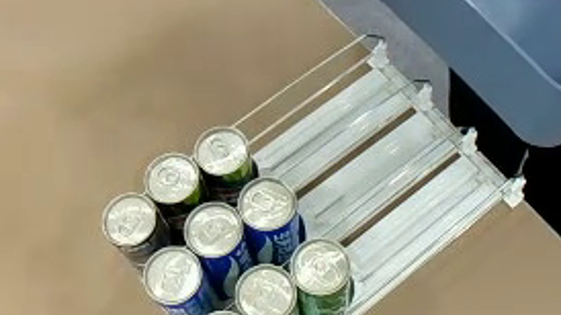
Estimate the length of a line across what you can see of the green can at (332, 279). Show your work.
Physical size ≈ 4.7 cm
Opposite edges: (297, 289), (351, 274)
Size in pixels = sqrt((351 - 297)^2 + (289 - 274)^2) = 56 px
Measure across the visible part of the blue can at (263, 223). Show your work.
Physical size ≈ 4.8 cm
Opposite edges: (244, 228), (298, 215)
Size in pixels = sqrt((298 - 244)^2 + (228 - 215)^2) = 56 px
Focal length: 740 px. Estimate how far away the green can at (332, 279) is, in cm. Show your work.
Distance = focal length * physical size / size in pixels = 740 * 4.7 / 56 = 62.1 cm
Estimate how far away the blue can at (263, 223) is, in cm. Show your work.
Distance = focal length * physical size / size in pixels = 740 * 4.8 / 56 = 63.4 cm
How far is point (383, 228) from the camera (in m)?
0.782
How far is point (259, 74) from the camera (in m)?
0.858
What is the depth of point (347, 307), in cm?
70.0
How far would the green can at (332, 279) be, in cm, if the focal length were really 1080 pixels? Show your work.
Distance = focal length * physical size / size in pixels = 1080 * 4.7 / 56 = 90.6 cm
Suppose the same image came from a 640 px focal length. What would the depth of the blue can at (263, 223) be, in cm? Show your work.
Distance = focal length * physical size / size in pixels = 640 * 4.8 / 56 = 54.9 cm
